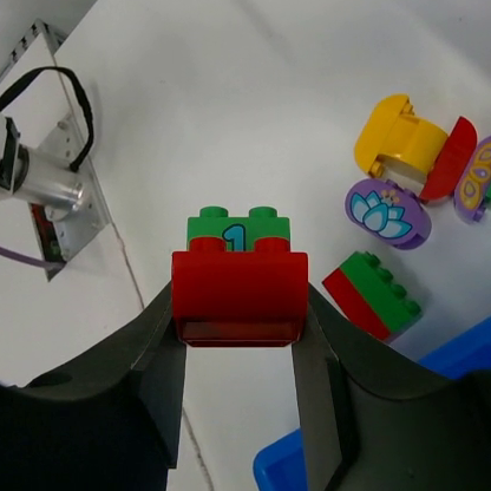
If the yellow lego at column 393, row 136 were moved halfway toward the red lego at column 233, row 298, would it then be left of the red lego at column 233, row 298 in the camera's view?
No.
If the image is turned a quarter turn clockwise, does the red lego at column 233, row 298 end up lower or higher than the small purple lego at column 385, row 209?
Higher.
Which edge of the photo, right or left, is the yellow lego at column 393, row 136 farther from?
Left.
